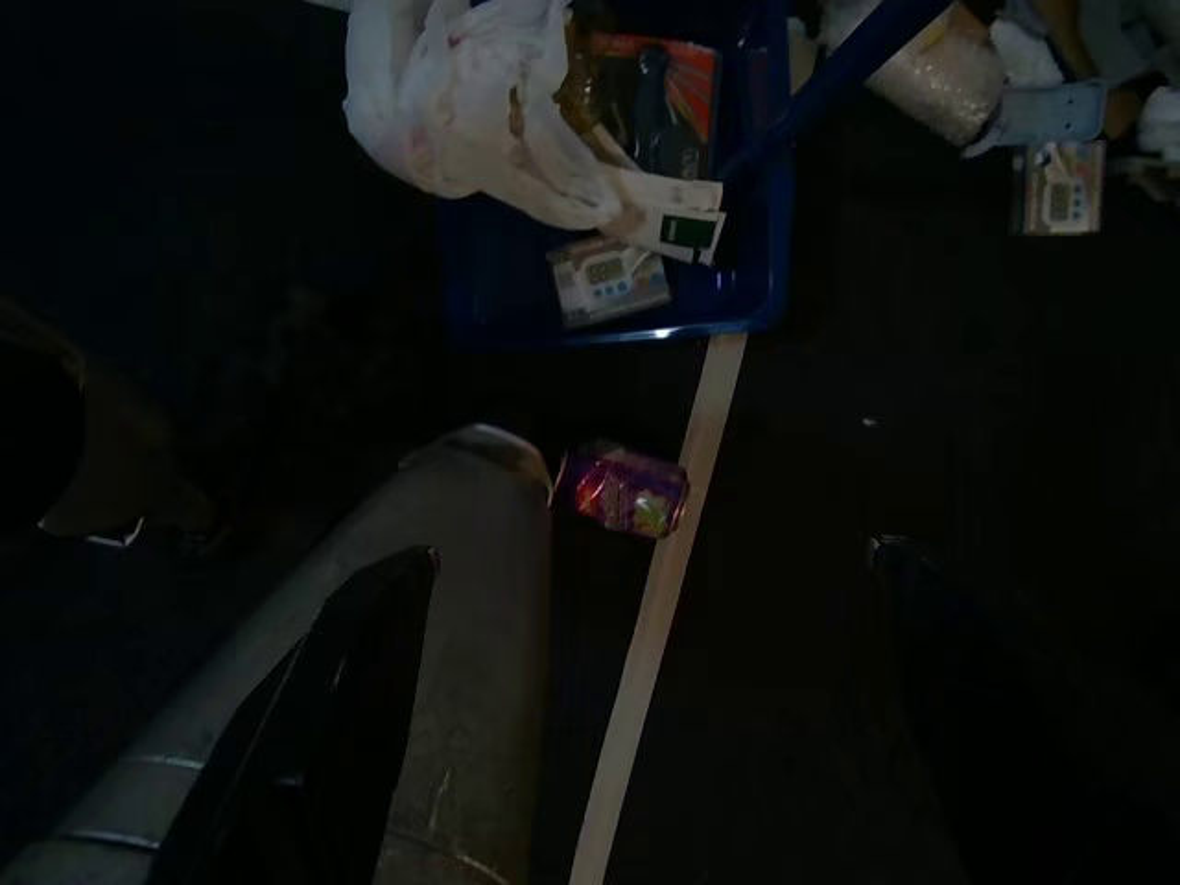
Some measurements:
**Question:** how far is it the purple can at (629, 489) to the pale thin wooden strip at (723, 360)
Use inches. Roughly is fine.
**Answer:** 6 in

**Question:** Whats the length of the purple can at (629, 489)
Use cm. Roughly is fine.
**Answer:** 10 cm

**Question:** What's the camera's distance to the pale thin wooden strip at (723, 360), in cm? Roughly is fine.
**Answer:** 63 cm

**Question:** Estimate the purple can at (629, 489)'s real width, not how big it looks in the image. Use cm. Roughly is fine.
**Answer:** 7 cm

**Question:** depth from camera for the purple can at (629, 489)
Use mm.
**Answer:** 588 mm

